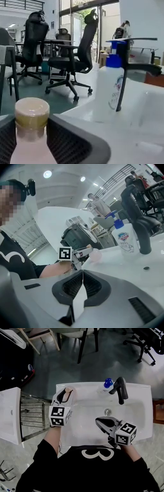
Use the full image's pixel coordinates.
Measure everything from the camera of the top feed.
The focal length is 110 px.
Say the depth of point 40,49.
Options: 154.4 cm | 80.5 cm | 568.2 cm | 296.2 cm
154.4 cm
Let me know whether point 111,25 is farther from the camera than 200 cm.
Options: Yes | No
Yes
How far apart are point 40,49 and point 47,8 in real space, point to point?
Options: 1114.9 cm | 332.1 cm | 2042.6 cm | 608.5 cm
608.5 cm
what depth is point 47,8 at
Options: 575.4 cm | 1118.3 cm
575.4 cm
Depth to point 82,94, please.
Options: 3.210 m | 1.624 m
1.624 m
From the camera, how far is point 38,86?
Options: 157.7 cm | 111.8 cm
157.7 cm
